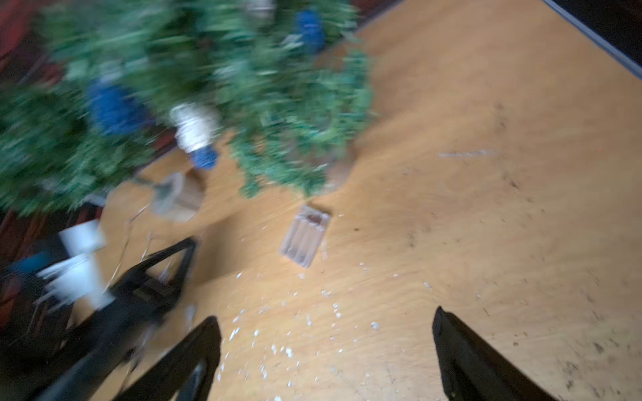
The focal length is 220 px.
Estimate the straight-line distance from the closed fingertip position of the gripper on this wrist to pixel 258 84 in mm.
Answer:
148

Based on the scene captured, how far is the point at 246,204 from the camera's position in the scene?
42.9 cm

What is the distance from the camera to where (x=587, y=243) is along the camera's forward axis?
213 mm

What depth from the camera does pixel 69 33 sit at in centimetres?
15.4

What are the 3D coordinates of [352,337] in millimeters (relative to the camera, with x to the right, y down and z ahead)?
(34, 156, 271)

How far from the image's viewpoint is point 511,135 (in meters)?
0.275

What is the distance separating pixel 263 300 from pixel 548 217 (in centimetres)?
36.6

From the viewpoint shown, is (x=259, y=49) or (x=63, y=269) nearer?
(x=259, y=49)

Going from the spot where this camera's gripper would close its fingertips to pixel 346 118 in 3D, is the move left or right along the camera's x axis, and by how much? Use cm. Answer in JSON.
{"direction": "right", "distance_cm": 2.0}

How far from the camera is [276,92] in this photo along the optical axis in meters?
0.176

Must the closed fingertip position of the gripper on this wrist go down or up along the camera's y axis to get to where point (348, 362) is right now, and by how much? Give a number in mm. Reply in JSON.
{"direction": "down", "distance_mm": 129}

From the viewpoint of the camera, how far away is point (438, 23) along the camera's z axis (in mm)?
386

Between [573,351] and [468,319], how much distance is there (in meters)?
0.077

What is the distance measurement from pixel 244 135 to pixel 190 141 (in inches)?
2.43

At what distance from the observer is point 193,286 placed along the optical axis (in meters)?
0.413

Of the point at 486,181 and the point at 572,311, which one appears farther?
the point at 486,181

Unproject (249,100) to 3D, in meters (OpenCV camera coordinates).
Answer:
(-0.059, -0.071, 0.174)

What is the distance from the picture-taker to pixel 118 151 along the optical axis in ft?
0.987

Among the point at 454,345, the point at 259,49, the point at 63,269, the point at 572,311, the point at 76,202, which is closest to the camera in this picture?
the point at 454,345

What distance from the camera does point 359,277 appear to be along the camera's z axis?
292 mm

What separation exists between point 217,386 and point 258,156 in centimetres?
31.5

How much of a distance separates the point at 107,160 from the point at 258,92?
0.276m

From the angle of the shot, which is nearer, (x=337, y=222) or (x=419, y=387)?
(x=419, y=387)

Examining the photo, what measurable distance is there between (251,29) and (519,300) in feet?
1.040

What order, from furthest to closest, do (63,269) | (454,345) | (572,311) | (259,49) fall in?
(63,269)
(572,311)
(259,49)
(454,345)

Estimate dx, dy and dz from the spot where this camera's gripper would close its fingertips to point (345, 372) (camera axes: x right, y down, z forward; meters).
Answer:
(0.023, 0.138, 0.166)

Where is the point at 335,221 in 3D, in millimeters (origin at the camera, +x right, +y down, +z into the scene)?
(16, 31, 335)
